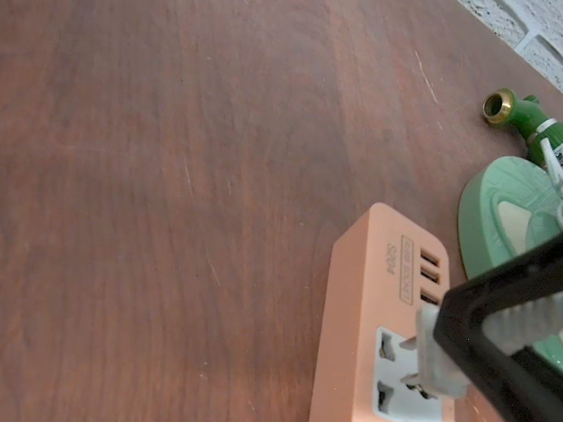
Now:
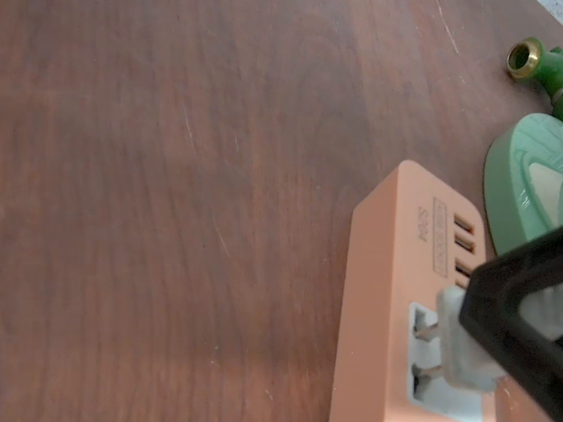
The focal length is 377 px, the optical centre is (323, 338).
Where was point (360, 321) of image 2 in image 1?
[334, 342]
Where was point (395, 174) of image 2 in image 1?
[367, 214]
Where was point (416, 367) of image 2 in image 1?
[381, 383]
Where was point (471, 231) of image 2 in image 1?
[437, 263]
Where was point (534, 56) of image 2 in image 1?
[507, 104]
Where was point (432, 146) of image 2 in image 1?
[409, 186]
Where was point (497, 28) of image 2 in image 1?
[475, 78]
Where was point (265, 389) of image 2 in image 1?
[247, 401]
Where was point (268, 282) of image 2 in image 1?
[253, 307]
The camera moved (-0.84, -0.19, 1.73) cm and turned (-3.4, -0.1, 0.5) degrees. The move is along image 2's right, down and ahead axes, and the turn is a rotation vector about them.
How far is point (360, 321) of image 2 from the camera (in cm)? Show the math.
In image 1: (334, 342)
Lens distortion: small
With the camera's turn undone = (334, 342) rotated by (3.4, 0.1, -0.5) degrees = (335, 320)
Shift in x = 335 - 360 = -25 px
Pixels from centre = 335 - 323 = 12 px
Depth = (focal length * move right - pixels from centre * move ahead) / shift = (377 * (-0.84) - 12 * 1.73) / (-25) = (-316.68 - 20.76) / (-25) = -337.44 / (-25) = 13.5 cm
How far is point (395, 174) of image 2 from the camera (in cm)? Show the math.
In image 1: (367, 214)
Lens distortion: small, but non-square pixels can throw off triangulation
Estimated depth ~ 14.4 cm
